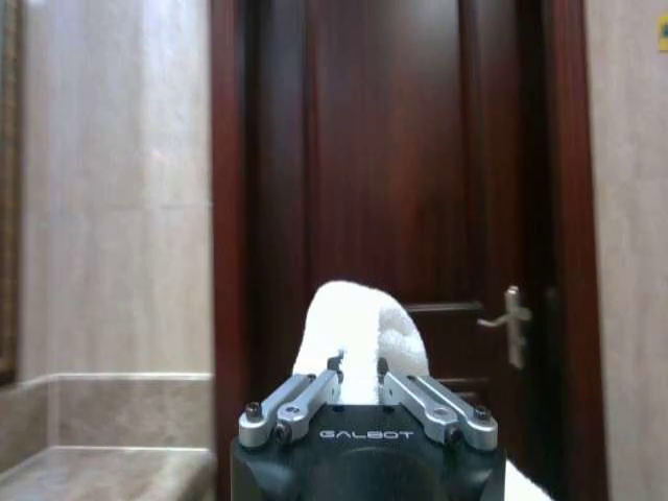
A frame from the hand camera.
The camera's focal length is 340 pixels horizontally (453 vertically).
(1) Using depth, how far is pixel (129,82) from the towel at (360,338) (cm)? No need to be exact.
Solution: ~89 cm
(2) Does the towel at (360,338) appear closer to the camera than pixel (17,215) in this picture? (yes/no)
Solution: Yes
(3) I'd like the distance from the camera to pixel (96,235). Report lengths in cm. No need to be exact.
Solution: Around 81 cm.
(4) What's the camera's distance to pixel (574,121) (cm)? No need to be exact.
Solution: The depth is 72 cm.
